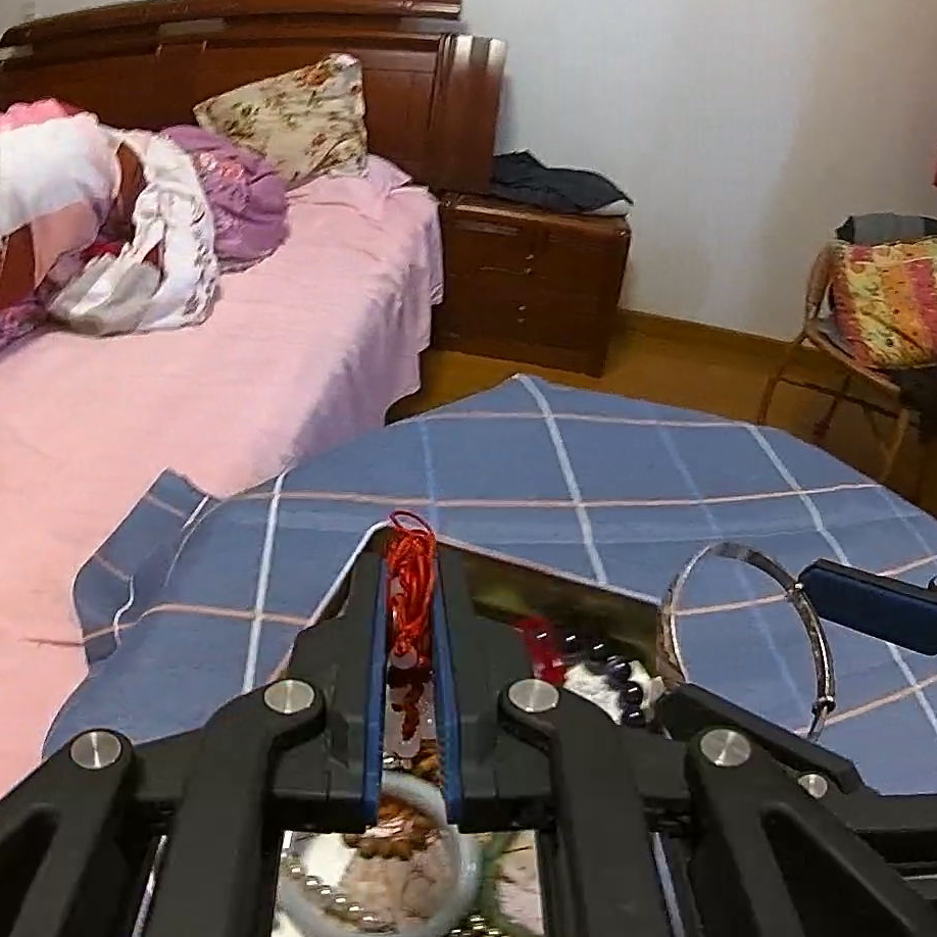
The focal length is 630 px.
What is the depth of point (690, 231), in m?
1.911
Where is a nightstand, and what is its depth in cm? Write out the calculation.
Location: (534, 280)
Edges: (512, 359), (536, 209)
Size in the image = √((536 - 512)² + (359 - 209)²) = 152 px
Actual size ≈ 43.4 cm
Depth = focal length · actual size / size in the image = 630 · 43.4 / 152 = 179.9 cm
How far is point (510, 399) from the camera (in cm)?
46.1
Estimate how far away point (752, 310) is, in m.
1.999
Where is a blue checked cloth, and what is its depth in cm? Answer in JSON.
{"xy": [193, 598], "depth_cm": 28.3}
